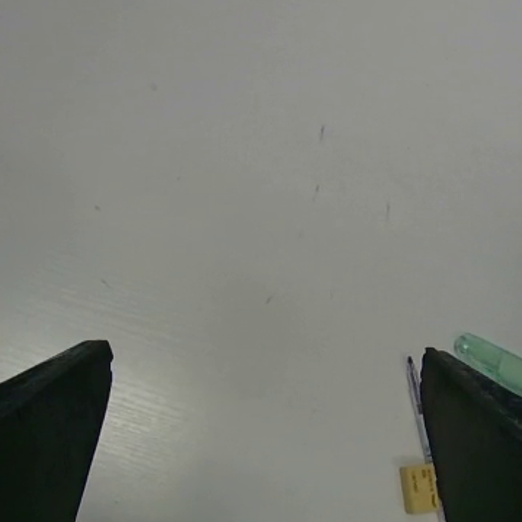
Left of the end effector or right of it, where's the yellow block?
Right.
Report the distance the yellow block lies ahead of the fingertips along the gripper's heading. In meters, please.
0.073 meters.
